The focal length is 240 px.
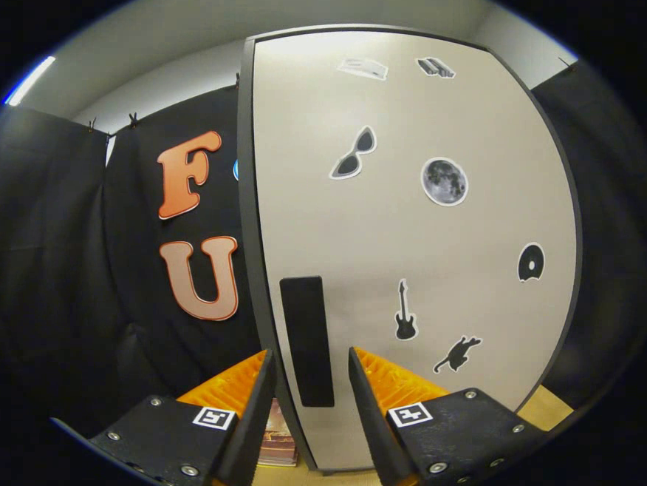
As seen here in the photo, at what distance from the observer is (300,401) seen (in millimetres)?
172

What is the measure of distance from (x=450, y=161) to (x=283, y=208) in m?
0.14

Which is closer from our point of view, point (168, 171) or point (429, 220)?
point (429, 220)

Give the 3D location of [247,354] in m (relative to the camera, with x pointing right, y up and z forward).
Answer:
(-0.258, -0.443, 0.717)

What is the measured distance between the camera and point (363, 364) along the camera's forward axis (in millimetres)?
125

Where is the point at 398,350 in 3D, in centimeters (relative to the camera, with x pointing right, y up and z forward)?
(6.2, -9.8, 17.0)

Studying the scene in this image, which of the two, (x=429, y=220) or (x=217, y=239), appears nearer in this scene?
(x=429, y=220)

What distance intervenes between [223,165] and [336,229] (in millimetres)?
719

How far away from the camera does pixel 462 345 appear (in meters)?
0.17

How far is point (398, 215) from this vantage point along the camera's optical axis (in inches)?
6.58

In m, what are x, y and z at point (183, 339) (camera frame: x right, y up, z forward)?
(-0.526, -0.421, 0.723)

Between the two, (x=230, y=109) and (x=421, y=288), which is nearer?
(x=421, y=288)

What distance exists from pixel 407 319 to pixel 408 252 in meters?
0.06

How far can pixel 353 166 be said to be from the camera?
167mm

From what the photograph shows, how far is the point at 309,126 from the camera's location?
16.7cm

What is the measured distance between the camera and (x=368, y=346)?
17.0 centimetres

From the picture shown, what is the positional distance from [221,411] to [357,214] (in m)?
0.15

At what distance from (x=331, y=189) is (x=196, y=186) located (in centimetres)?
73.5

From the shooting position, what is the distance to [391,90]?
0.16 m

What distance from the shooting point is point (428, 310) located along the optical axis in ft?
0.55

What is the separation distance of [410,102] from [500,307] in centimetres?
21.8
